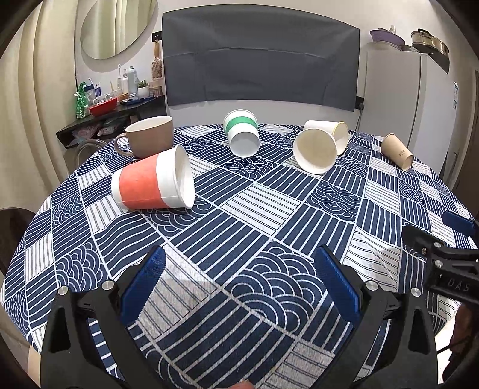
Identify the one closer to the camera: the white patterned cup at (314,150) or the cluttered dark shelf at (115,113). The white patterned cup is closest.
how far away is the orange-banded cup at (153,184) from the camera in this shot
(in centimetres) The camera is 17.5 centimetres from the orange-banded cup at (153,184).
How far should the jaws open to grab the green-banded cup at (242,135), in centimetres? Something like 5.8 centimetres.
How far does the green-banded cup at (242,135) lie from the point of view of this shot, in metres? 0.301 metres from the camera.
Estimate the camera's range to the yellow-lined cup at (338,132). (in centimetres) It's roughly 33.1 centimetres from the lens.
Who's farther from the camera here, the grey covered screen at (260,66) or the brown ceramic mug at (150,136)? The grey covered screen is further away.
